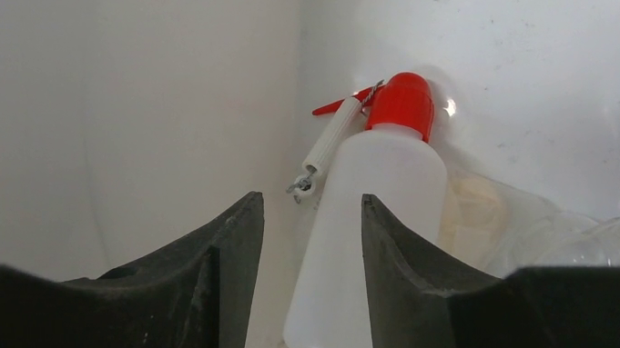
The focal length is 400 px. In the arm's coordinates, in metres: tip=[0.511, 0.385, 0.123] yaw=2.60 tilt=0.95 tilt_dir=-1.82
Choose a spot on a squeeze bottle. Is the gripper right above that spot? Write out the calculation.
Squeeze bottle: at (387, 164)
Spot straight below the gripper: (343, 192)
Gap right in the image ≈ 0.020 m
Gap up in the image ≈ 0.013 m
Image right, in the arm's axes = (cos(yaw), sin(yaw)) = (cos(2.60), sin(2.60)) = (-0.857, 0.516)
Image up, in the arm's axes = (-sin(yaw), cos(yaw)) = (-0.516, -0.857)
Move = gap right * image right + gap up * image up = 0.020 * (-0.857, 0.516) + 0.013 * (-0.516, -0.857) = (-0.024, -0.001) m
New position = tip + move = (0.511, 0.385) + (-0.024, -0.001) = (0.487, 0.384) m
Length of the move = sqrt((-0.024)^2 + (-0.001)^2) = 0.024 m
Lined up (within 0.02 m)? 0.024 >= 0.02, so no
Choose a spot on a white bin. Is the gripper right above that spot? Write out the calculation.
White bin: at (148, 53)
Spot straight below the gripper: (343, 192)
Gap right in the image ≈ -0.055 m
Gap up in the image ≈ 0.055 m
Image right, in the arm's axes = (cos(yaw), sin(yaw)) = (cos(2.60), sin(2.60)) = (-0.857, 0.516)
Image up, in the arm's axes = (-sin(yaw), cos(yaw)) = (-0.516, -0.857)
Move = gap right * image right + gap up * image up = -0.055 * (-0.857, 0.516) + 0.055 * (-0.516, -0.857) = (0.019, -0.076) m
New position = tip + move = (0.511, 0.385) + (0.019, -0.076) = (0.530, 0.309) m
Length of the move = sqrt(0.019^2 + (-0.076)^2) = 0.078 m
Lined up (within 0.02 m)? 0.078 >= 0.02, so no
